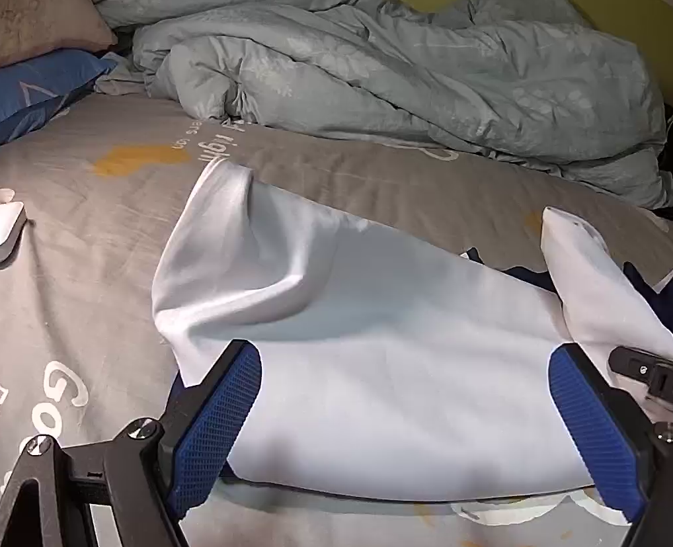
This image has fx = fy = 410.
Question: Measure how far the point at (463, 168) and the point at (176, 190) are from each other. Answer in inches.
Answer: 17.2 in.

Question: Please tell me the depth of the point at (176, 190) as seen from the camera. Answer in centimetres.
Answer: 42.7 cm.

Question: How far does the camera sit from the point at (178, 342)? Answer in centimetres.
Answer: 20.0 cm.

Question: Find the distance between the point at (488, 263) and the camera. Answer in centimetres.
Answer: 40.1 cm.

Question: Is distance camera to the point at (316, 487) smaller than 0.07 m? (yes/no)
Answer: No.

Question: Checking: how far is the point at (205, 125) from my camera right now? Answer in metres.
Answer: 0.594 m.

